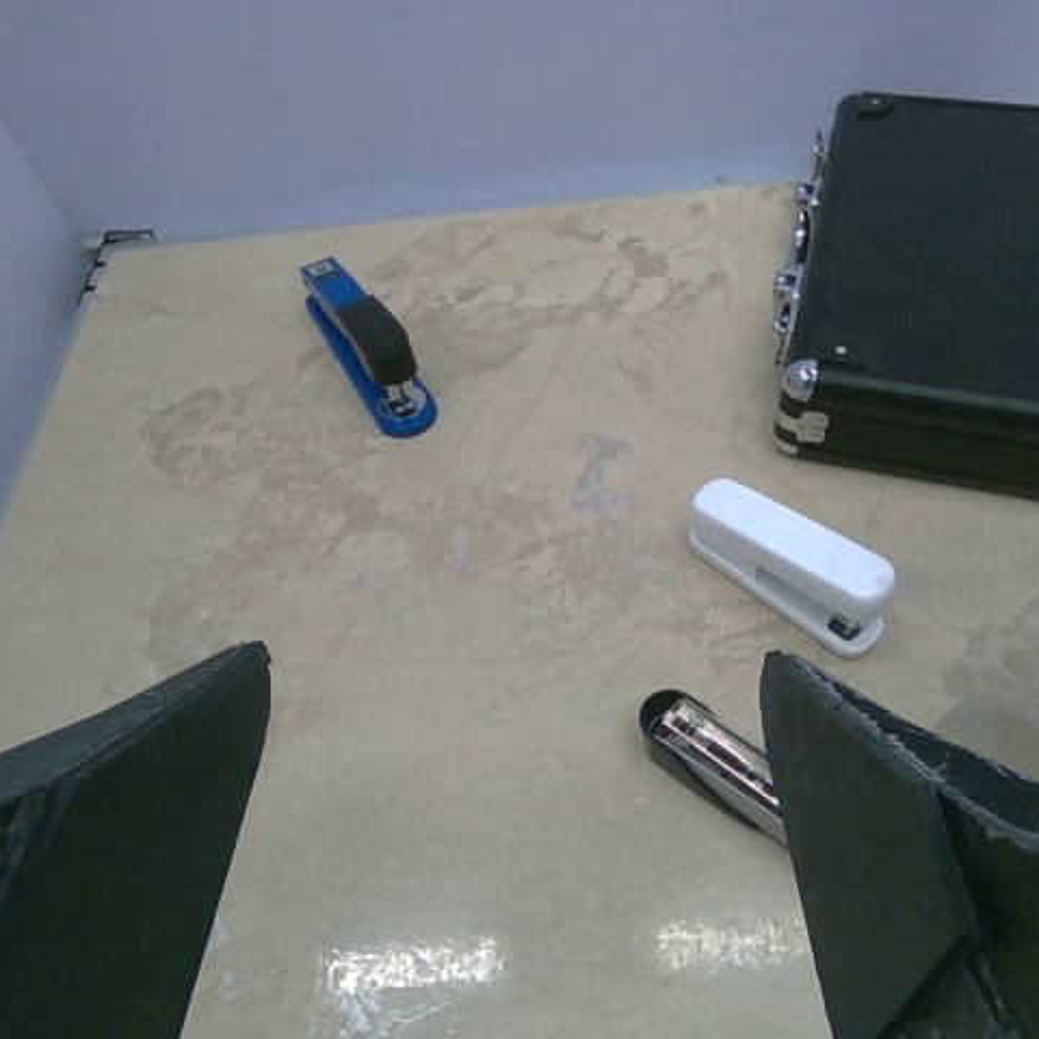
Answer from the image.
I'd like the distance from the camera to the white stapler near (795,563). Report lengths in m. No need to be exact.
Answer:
0.38 m
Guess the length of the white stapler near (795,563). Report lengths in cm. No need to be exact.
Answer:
10 cm
